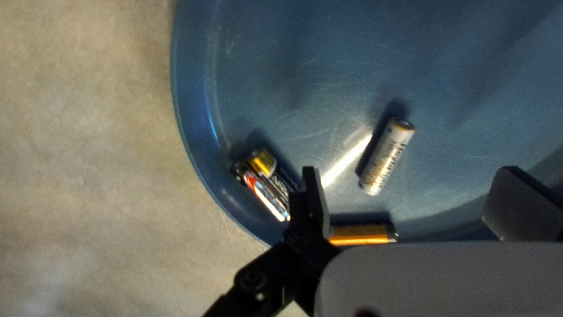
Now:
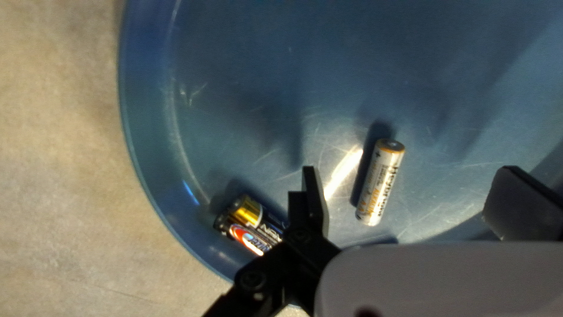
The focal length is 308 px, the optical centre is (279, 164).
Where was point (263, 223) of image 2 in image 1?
[274, 175]
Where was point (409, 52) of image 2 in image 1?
[437, 40]
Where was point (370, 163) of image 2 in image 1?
[380, 137]
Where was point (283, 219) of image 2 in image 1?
[292, 176]
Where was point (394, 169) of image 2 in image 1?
[401, 146]
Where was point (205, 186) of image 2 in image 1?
[229, 132]
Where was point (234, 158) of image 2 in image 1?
[259, 111]
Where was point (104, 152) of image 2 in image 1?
[144, 85]
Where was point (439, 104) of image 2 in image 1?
[454, 93]
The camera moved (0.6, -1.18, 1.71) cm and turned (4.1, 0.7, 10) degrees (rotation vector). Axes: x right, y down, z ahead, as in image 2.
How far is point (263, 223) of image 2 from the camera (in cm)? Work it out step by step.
Match in image 1: (274, 175)
Lens distortion: small
Corrected for the turn = (274, 175) rotated by (-4.1, -0.7, -10) degrees = (274, 198)
Disparity in y = 198 - 223 = -25 px
Pixels from centre = 198 - 164 = 34 px
Depth = (focal length * move down - pixels from centre * move ahead) / disparity = (308 * (-1.18) - 34 * 1.71) / (-25) = (-363.44 - 58.14) / (-25) = -421.58 / (-25) = 16.9 cm
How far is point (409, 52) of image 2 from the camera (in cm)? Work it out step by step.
Match in image 1: (437, 40)
Lens distortion: small
Corrected for the turn = (437, 40) rotated by (-4.1, -0.7, -10) degrees = (407, 41)
Disparity in y = 41 - 52 = -11 px
Pixels from centre = 41 - 164 = -123 px
Depth = (focal length * move down - pixels from centre * move ahead) / disparity = (308 * (-1.18) - (-123) * 1.71) / (-11) = (-363.44 - (-210.33)) / (-11) = -153.11 / (-11) = 13.9 cm
